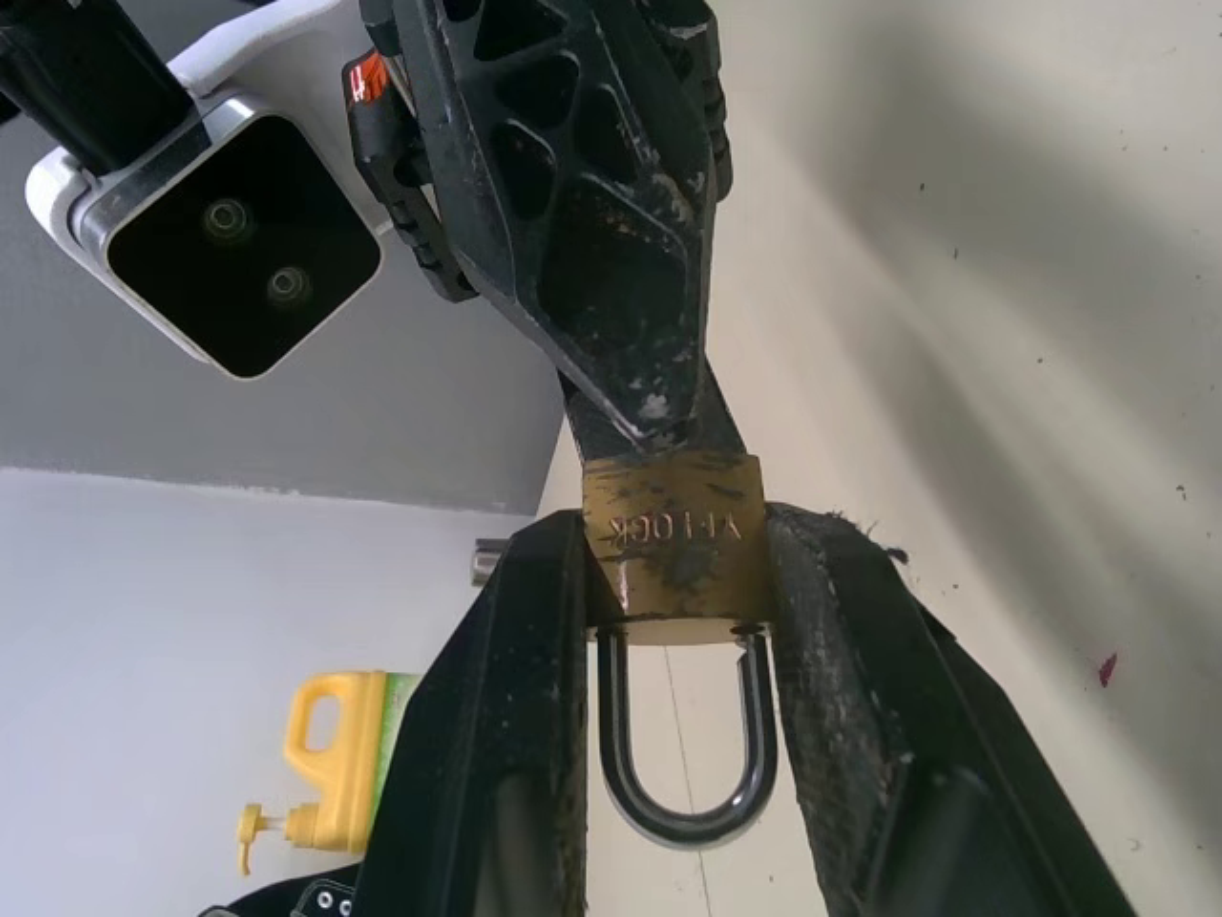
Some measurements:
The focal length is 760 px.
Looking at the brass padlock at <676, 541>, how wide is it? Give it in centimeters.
About 2.1 centimeters.
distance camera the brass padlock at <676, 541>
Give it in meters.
Somewhere near 0.089 meters.
